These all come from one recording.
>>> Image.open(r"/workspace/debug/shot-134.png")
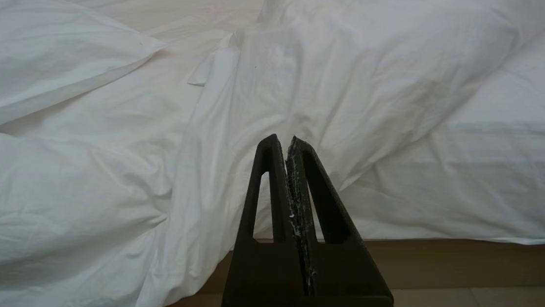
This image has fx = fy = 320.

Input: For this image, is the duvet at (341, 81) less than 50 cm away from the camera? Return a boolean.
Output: true
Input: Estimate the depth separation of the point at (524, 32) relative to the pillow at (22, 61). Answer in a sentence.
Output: My estimate is 11.3 cm.
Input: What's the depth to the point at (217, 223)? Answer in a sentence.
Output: It's about 41.0 cm away.
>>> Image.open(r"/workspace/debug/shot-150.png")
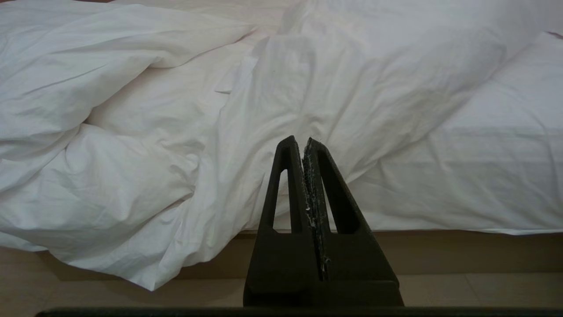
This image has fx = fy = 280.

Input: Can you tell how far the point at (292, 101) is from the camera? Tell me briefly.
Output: Looks like 40.9 cm.
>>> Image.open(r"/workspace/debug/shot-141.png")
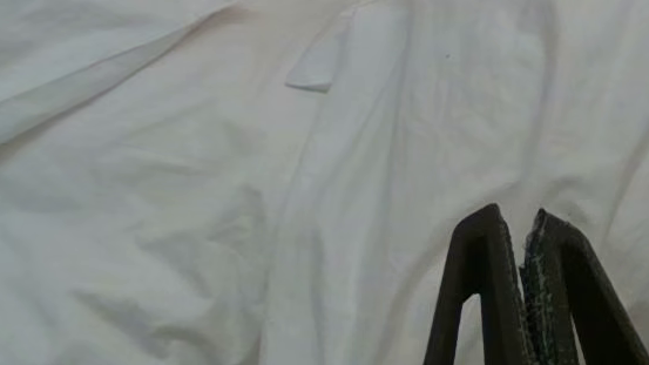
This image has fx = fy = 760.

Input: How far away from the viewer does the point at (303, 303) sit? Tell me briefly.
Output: Approximately 42.5 cm.
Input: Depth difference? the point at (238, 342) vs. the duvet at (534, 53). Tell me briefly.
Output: 6.9 cm.
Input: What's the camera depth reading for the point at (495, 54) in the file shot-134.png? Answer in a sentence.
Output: It's about 45.6 cm away.
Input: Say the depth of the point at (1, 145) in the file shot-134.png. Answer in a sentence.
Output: It's roughly 36.7 cm from the lens.
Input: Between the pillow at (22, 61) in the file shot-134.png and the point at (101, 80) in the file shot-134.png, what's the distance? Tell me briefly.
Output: Somewhere around 10.3 cm.
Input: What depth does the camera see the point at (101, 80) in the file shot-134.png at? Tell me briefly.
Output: Somewhere near 47.1 cm.
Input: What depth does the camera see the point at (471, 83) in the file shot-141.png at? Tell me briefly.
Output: 41.1 cm.
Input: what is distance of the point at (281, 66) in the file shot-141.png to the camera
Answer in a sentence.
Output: It's roughly 51.7 cm from the lens.
